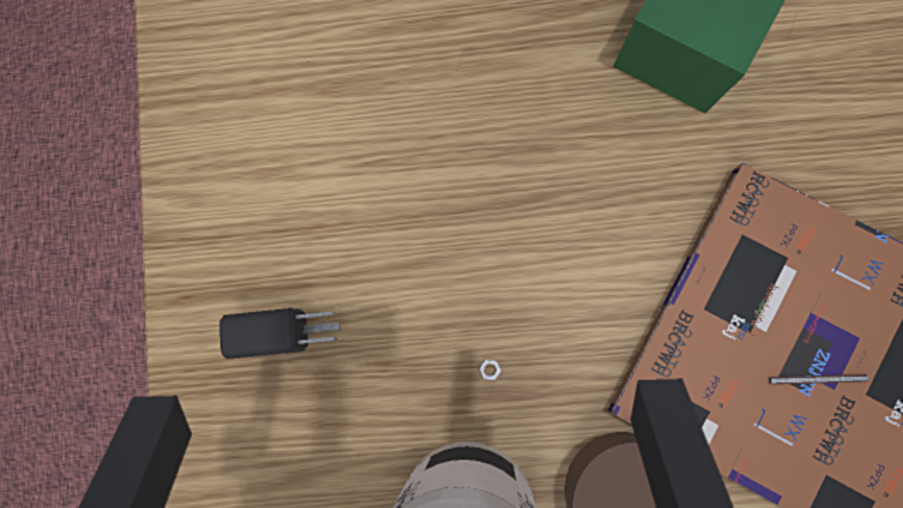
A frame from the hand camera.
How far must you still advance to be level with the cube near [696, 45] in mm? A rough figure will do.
217mm
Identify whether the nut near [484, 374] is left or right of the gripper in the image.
right
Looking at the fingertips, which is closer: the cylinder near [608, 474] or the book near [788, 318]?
the cylinder
